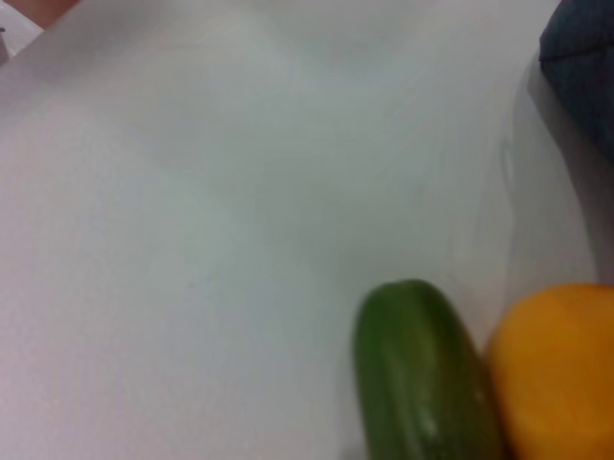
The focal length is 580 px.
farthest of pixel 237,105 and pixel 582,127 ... pixel 582,127
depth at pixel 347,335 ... 23cm
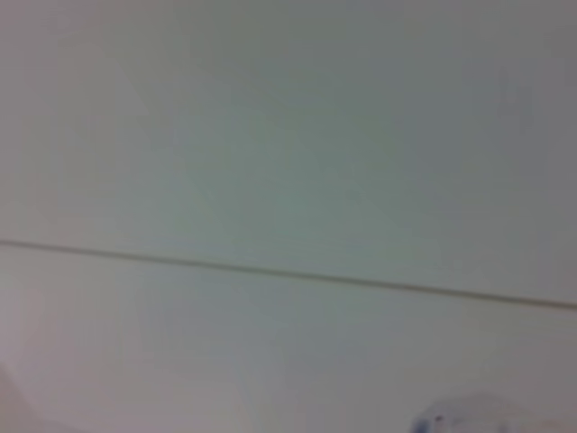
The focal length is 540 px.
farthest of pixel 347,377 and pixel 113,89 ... pixel 347,377
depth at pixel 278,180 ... 44cm
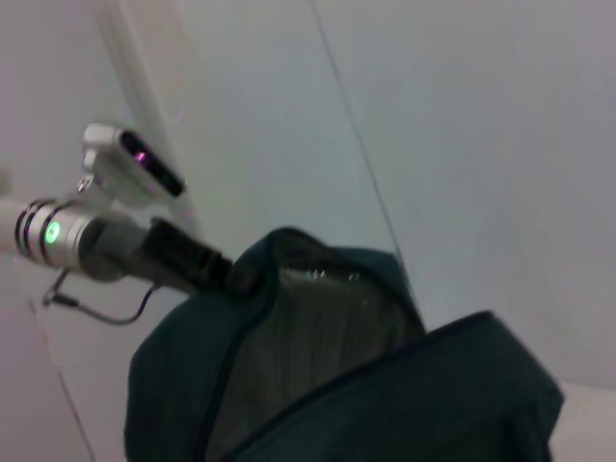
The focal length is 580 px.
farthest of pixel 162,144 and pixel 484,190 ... pixel 162,144
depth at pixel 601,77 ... 43cm
